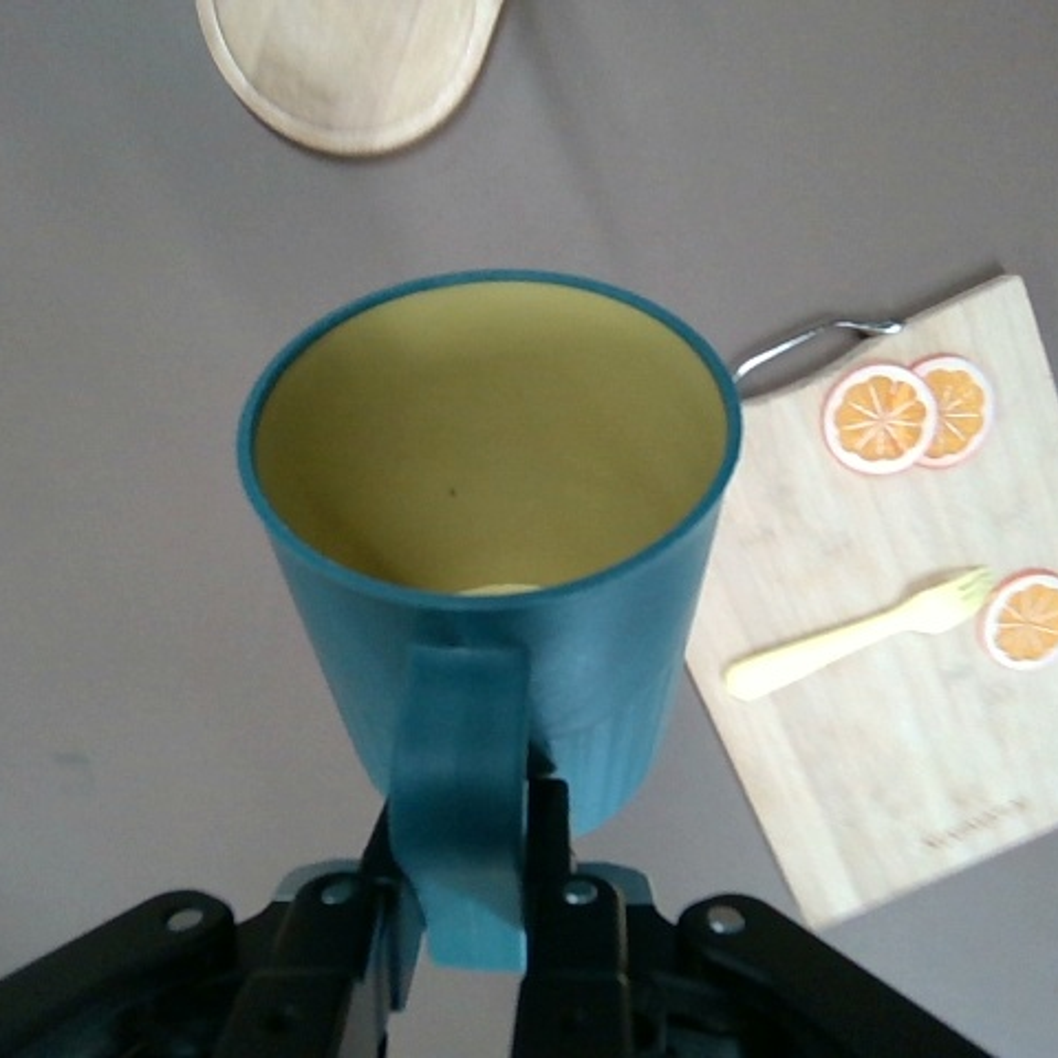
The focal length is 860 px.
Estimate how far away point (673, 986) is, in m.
0.107
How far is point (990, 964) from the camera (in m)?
0.570
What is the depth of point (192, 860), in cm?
52.1
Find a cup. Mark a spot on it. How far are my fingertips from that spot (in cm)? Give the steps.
Where the fingertips would meet: pixel (478, 861), depth ≈ 16.4 cm
Cup: pixel (488, 457), depth ≈ 18.6 cm
Ahead = object depth - fingertip depth = 18.6 - 16.4 = 2.2 cm
Right of the fingertips ≈ 0.1 cm
Down from the fingertips ≈ -8.0 cm
Straight-line distance = √(ahead² + right² + down²) = √(2.2² + 0.1² + (-8.0)²) = 8.3 cm
